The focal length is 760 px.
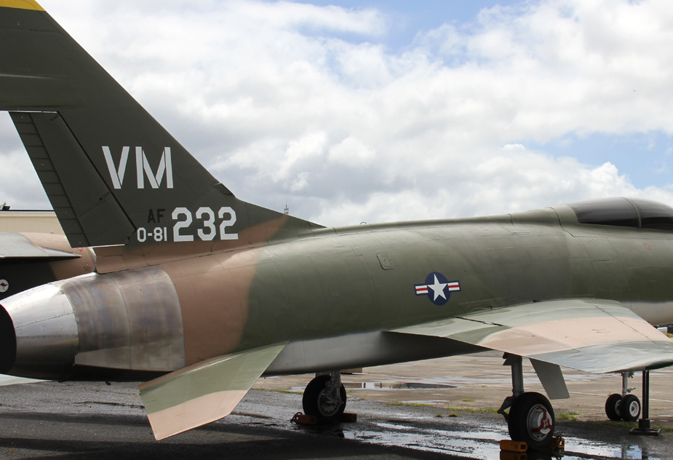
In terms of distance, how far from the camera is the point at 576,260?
12.6 metres

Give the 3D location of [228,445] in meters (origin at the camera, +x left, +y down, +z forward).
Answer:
(1.54, 3.07, 10.68)

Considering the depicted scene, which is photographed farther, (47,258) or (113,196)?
(47,258)

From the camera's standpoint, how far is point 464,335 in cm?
1027

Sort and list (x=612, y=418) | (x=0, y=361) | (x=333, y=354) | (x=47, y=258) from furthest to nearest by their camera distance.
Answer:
(x=47, y=258) > (x=612, y=418) > (x=333, y=354) > (x=0, y=361)

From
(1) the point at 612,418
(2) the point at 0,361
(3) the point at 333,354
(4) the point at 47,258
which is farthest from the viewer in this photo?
(4) the point at 47,258

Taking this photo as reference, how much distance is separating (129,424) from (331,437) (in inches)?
140

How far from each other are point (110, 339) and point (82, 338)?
32cm

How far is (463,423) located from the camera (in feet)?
43.3

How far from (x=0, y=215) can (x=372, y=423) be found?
49780 mm

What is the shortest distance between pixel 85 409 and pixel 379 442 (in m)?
6.61

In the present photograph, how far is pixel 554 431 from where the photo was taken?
40.1 feet

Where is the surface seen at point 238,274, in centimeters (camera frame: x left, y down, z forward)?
(128, 59, 986)

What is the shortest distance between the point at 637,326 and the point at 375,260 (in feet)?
12.5

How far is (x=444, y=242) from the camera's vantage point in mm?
11829

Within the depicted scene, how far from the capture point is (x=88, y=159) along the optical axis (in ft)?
31.4

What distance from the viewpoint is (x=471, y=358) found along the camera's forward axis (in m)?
37.1

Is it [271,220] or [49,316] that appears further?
[271,220]

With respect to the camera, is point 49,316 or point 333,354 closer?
point 49,316

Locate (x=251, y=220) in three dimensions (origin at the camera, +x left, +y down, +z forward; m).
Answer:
(1.19, -0.13, 10.59)

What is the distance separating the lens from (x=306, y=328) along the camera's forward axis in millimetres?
10144

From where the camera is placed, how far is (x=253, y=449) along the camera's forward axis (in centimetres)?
1035

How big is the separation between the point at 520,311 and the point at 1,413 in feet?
30.6
